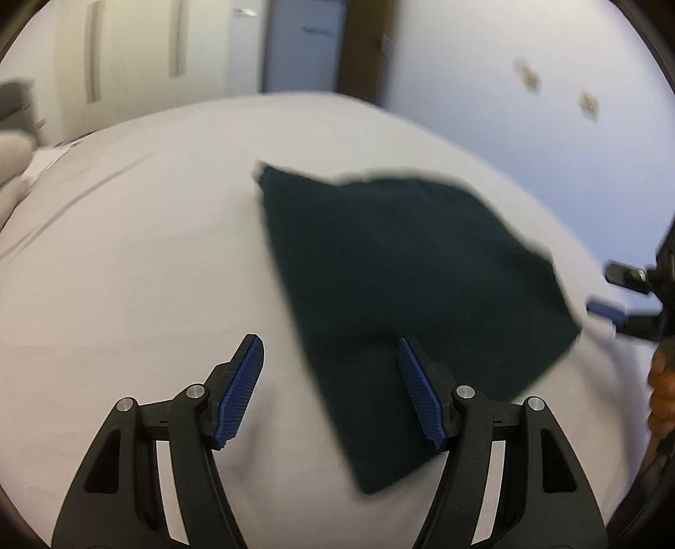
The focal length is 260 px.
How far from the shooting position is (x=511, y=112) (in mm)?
976

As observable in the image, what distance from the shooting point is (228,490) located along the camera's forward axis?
8.1 centimetres

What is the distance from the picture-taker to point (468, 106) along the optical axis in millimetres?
1223

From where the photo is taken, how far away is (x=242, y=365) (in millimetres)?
91

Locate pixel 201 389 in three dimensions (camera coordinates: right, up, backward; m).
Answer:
(-0.044, -0.037, -0.074)

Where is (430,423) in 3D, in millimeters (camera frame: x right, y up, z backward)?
(33, -49, -73)

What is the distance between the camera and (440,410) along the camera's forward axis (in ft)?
0.233

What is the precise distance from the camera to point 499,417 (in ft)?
0.212

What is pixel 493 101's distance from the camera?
1043 millimetres

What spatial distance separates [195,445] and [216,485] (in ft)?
0.044

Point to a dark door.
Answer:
(363, 47)

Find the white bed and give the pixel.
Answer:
(127, 275)

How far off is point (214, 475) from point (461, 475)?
6.1 centimetres

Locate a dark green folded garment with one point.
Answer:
(405, 296)

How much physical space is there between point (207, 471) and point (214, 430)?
0.016 m

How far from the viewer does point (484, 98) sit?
1.092m
